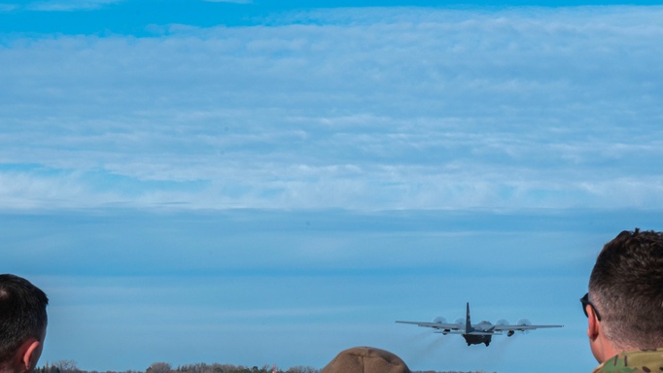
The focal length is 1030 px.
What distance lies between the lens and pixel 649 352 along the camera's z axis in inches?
123

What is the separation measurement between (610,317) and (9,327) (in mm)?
2169

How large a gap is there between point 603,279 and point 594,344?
0.23m

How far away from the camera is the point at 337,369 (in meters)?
3.33

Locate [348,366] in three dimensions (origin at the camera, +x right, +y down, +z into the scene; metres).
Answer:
(0.05, 0.58, 3.32)

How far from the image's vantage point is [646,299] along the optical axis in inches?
126

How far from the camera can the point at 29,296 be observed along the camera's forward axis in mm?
3922

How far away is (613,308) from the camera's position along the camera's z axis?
325 centimetres

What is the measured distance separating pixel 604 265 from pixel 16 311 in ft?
7.00

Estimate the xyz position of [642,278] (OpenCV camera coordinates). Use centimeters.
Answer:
(98, 29, 322)

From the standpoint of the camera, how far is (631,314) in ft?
10.5

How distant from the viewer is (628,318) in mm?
3213

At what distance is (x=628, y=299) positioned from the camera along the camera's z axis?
3227 millimetres

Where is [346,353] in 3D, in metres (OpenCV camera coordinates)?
(0.05, 0.55, 3.37)

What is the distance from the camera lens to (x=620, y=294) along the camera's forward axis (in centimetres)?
325
